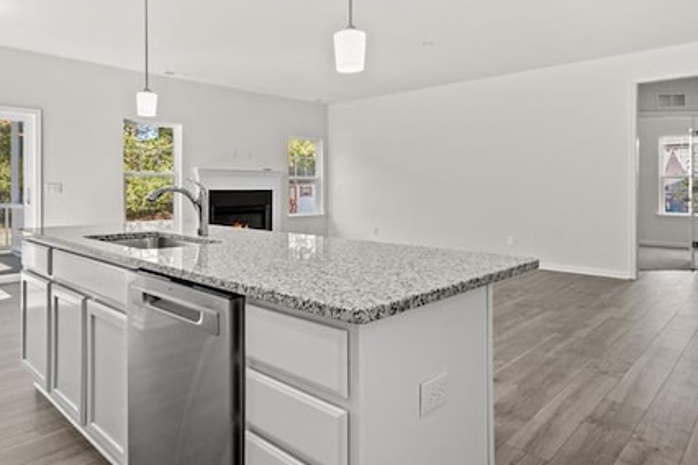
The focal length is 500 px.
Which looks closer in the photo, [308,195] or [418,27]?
[418,27]

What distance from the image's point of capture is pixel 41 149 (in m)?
5.35

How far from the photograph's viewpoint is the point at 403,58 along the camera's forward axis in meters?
5.77

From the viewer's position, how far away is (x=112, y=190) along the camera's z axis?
6032 millimetres

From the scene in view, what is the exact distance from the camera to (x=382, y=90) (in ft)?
25.4

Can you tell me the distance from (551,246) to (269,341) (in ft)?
19.8

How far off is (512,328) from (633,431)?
5.05 ft

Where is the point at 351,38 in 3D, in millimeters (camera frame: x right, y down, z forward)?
(7, -781, 1965)

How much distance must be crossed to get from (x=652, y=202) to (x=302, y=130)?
6.17 metres

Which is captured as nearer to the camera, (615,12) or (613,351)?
(613,351)

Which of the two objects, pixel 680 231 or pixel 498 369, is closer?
pixel 498 369

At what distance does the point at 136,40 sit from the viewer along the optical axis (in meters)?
4.87

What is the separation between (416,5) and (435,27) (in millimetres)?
628

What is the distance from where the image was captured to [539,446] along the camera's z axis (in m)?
2.20

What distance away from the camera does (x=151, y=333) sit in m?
1.48

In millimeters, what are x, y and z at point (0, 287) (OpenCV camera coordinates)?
(-3682, 575, 5127)

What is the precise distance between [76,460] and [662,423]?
2.53 meters

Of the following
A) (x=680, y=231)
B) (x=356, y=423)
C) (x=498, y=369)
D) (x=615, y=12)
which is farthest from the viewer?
(x=680, y=231)

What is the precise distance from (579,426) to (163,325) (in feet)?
6.27

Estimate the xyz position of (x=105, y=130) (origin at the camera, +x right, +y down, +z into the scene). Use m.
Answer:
(-3.00, -1.27, 5.93)

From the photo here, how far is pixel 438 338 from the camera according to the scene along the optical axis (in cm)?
124

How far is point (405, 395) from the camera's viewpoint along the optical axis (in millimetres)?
1136

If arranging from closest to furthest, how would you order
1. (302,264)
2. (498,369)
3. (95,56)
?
(302,264), (498,369), (95,56)
